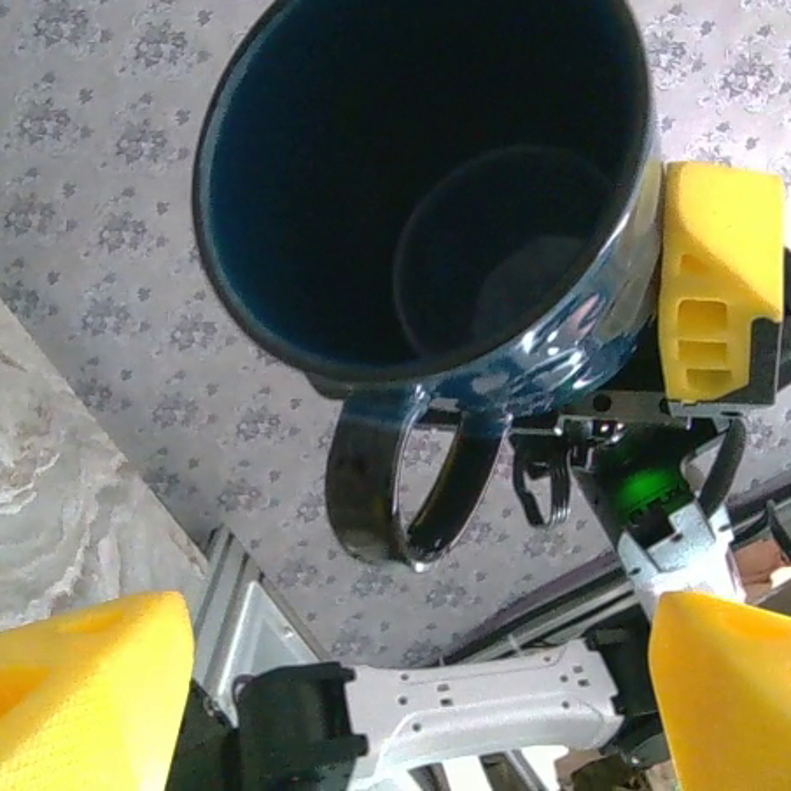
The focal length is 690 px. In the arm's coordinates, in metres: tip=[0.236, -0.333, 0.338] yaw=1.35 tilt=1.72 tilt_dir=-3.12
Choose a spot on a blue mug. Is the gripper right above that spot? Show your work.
Blue mug: pixel (427, 179)
Going straight down, the gripper lands: left of the picture
Offset right in the picture ~ -0.059 m (measured parallel to the ground, though from here the point appears right of the landing spot)
Offset up in the picture ~ 0.097 m
Picture right, in the arm's axes = (cos(yaw), sin(yaw)) = (cos(1.35), sin(1.35)) = (0.219, 0.976)
Picture up, in the arm's axes = (-sin(yaw), cos(yaw)) = (-0.976, 0.219)
Move = offset right * picture right + offset up * picture up = -0.059 * (0.219, 0.976) + 0.097 * (-0.976, 0.219) = (-0.108, -0.036) m
Target = tip + move = (0.236, -0.333) + (-0.108, -0.036) = (0.128, -0.369) m
Distance to move = sqrt((-0.108)**2 + (-0.036)**2) = 0.114 m
Lined up (within 0.02 m)? 0.114 >= 0.02, so no
